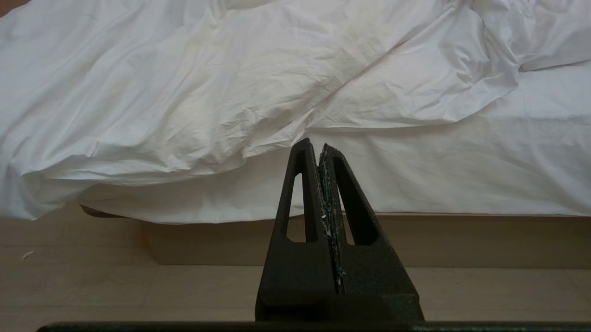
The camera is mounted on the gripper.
### What's the length of the vector from the surface at 221,175 to the surface at 343,86? Use centimeters. Just the number.
27.9

### Distance of the surface at 281,70 from the lens? Use centimeters. Just the number.
47.6

### Quick one: depth of the surface at 474,254? Use centimeters. Just the number.
85.3

### Give me the depth of the surface at 50,95. Use centimeters. Just the number.
51.8

### Depth-wise, which is further back, the surface at 203,160 or the surface at 221,175?
surface at 221,175

### How far are the surface at 184,47 and the surface at 474,254 from each other? Use centimeters. Just the number.
91.1

### Give me the depth of the surface at 343,86. Use centimeters. Just the number.
46.5

### how far is it the surface at 281,70 to the surface at 203,160
Use centimeters. Just the number.
19.1

